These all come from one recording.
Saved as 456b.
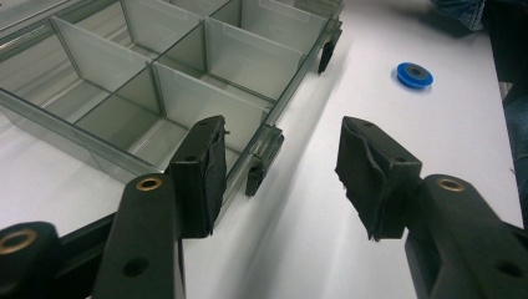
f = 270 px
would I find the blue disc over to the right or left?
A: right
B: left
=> A: right
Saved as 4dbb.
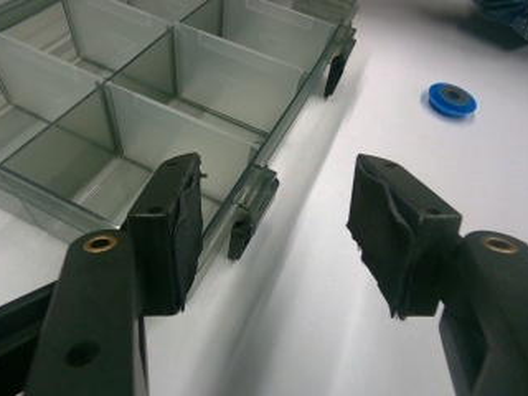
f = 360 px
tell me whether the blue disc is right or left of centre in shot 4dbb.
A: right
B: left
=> A: right
